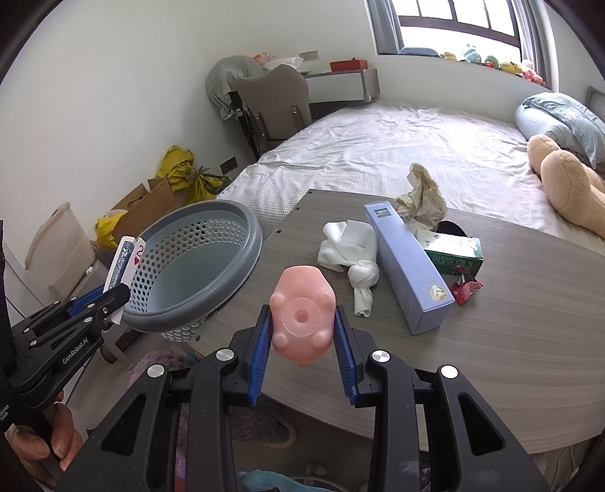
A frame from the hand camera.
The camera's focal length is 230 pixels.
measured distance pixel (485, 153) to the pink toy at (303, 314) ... 943 mm.
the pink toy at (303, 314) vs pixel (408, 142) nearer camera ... The pink toy at (303, 314).
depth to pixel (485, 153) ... 611 mm.
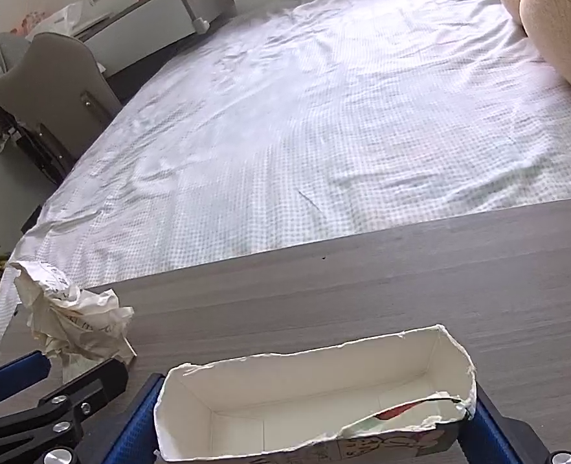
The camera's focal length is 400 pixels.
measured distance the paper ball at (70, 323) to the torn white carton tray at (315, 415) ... 156 mm.
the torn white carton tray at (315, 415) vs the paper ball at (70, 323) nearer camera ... The torn white carton tray.
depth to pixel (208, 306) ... 228 mm.
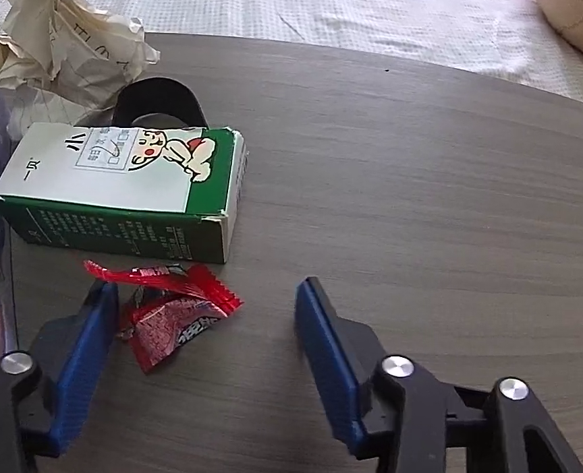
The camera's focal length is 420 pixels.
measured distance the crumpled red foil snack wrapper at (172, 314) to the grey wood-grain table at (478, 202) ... 126 mm.
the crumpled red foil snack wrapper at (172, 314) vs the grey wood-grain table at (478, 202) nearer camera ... The crumpled red foil snack wrapper.
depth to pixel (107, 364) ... 117 mm.
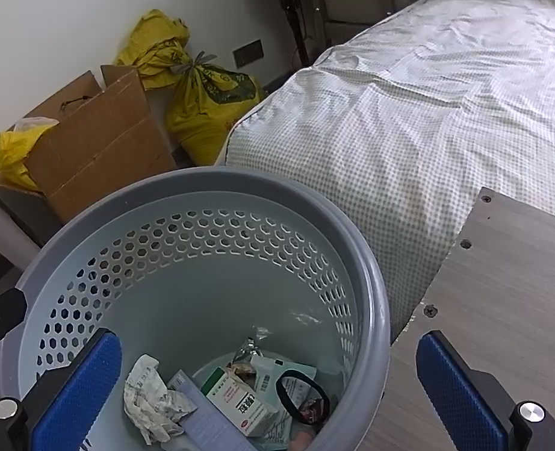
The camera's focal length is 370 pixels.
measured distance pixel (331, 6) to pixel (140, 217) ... 1193 mm.
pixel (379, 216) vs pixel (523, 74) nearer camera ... Pixel (379, 216).
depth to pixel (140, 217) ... 303 mm.
